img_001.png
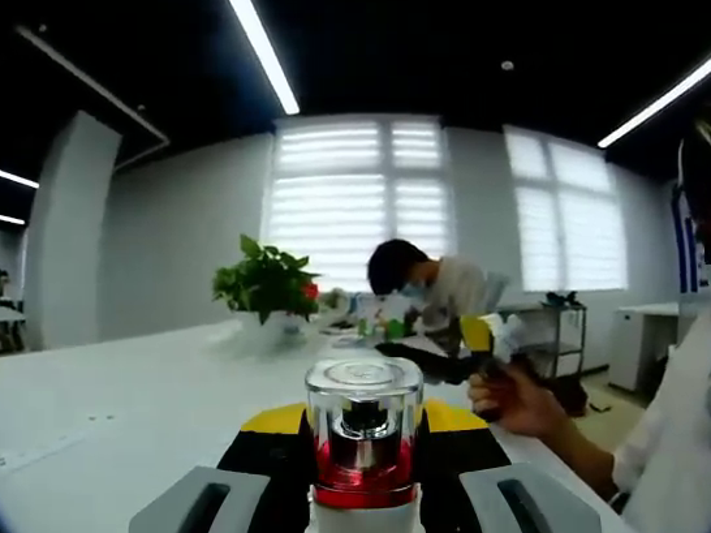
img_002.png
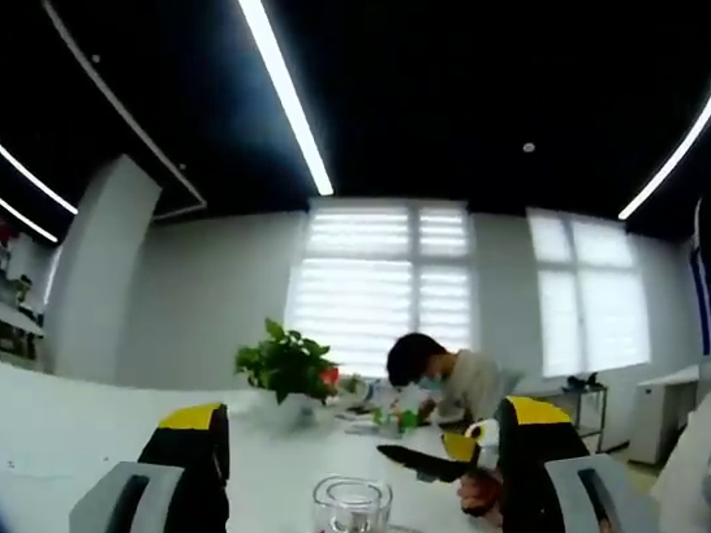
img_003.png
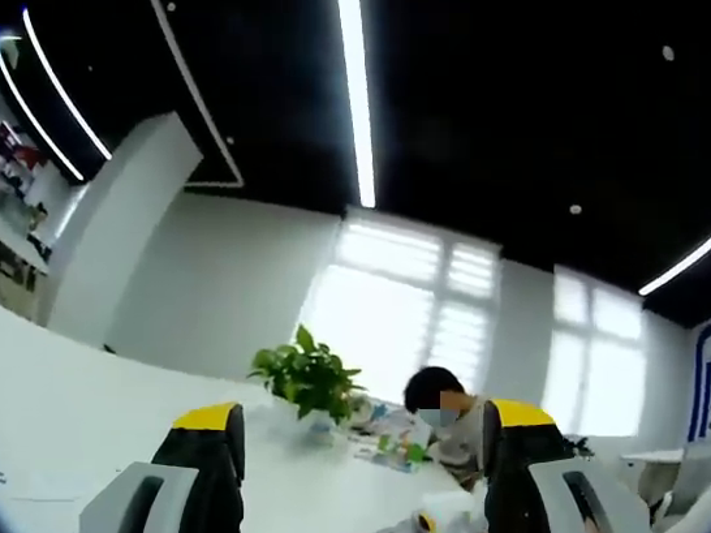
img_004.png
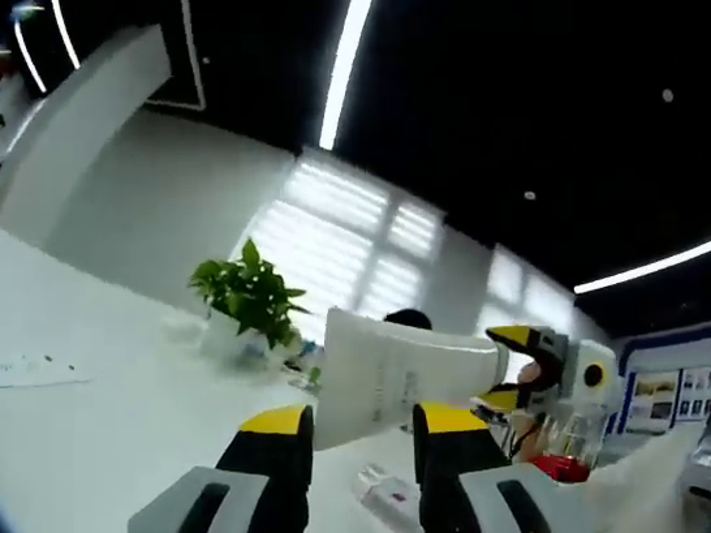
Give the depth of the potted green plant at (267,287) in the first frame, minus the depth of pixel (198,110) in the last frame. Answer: -168.4cm
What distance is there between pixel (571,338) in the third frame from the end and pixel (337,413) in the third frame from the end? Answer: 229.5cm
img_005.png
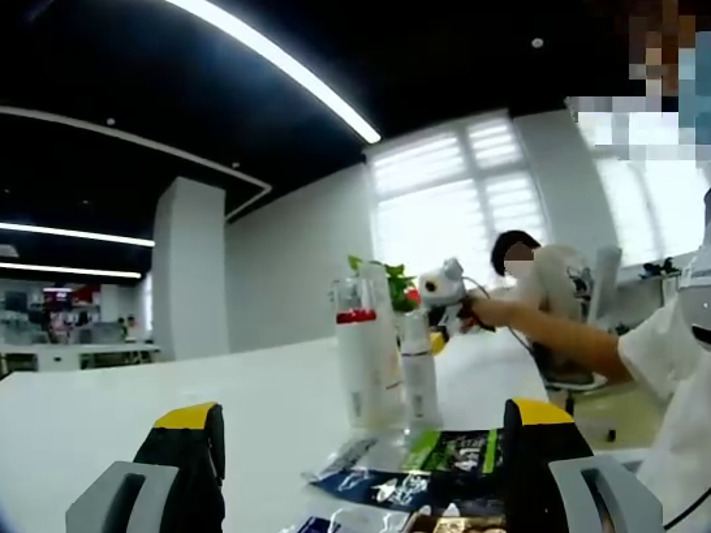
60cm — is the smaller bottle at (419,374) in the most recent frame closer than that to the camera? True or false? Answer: true
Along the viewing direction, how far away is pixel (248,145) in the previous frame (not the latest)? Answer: 260.0cm
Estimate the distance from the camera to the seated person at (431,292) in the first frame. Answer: 111.6cm
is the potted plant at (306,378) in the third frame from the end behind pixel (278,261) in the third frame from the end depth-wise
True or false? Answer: false
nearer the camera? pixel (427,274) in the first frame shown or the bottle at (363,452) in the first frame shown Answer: the bottle at (363,452) in the first frame shown
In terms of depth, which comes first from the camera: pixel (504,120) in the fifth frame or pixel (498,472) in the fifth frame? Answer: pixel (498,472) in the fifth frame
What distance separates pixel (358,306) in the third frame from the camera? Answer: 249.6cm
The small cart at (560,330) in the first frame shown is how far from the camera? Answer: 206.4cm
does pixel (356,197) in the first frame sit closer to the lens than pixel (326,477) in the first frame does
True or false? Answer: false
